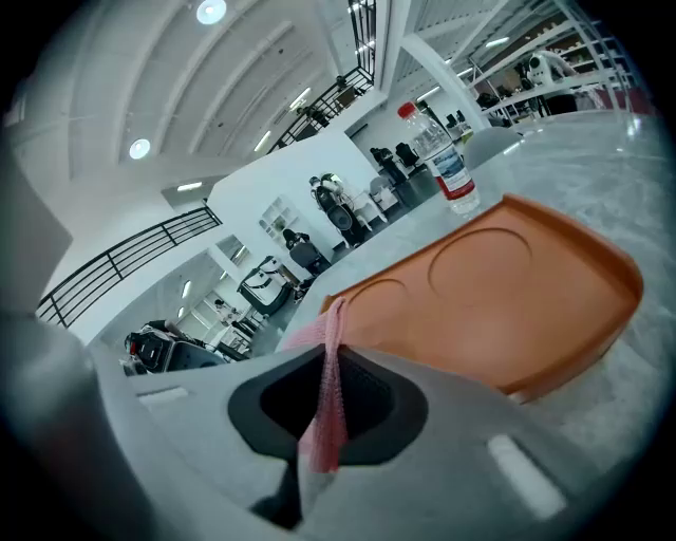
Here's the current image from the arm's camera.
Question: Find the depth of the cloth at (330, 359). Answer in a sentence.
Answer: The cloth at (330, 359) has a depth from the camera of 0.3 feet.

Question: Let me know the depth of the surface at (210, 227). Answer in a sentence.
Answer: From where the picture was taken, the surface at (210, 227) is about 12.3 feet away.

Question: What distance is the surface at (321, 176) from the camera at? Answer in a sentence.
Answer: Along the camera's viewing axis, the surface at (321, 176) is 9.9 feet out.

Question: What depth does the camera see the surface at (249, 292) at? Answer in a sentence.
Answer: The distance between the lens and the surface at (249, 292) is 11.1 feet.

Question: Estimate depth: the surface at (425, 234). Answer in a sentence.
Answer: The estimated depth of the surface at (425, 234) from the camera is 1.0 feet.

Question: 20 feet: is the surface at (326, 176) farther than that from the camera? (yes/no)
Answer: no

